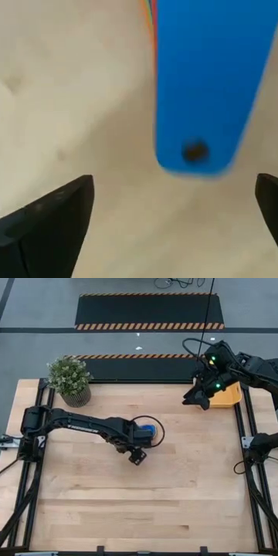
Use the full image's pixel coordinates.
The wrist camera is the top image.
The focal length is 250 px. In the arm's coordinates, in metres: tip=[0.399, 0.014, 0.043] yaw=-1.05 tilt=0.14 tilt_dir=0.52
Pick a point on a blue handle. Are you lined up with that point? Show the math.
Blue handle: at (215, 85)
Where the gripper would land: (171, 157)
Error right in the image ≈ 0.009 m
Error up in the image ≈ 0.042 m
Image right, in the arm's axes = (cos(yaw), sin(yaw)) = (cos(-1.05), sin(-1.05)) = (0.498, -0.867)
Image up, in the arm's axes = (-sin(yaw), cos(yaw)) = (0.867, 0.498)
Move = error right × image right + error up × image up = 0.009 × (0.498, -0.867) + 0.042 × (0.867, 0.498) = (0.041, 0.013) m
New position = tip + move = (0.399, 0.014) + (0.041, 0.013) = (0.440, 0.027) m
Length of the move = √(0.041² + 0.013²) = 0.043 m
Lined up (within 0.02 m)? 0.043 ≥ 0.02, so no
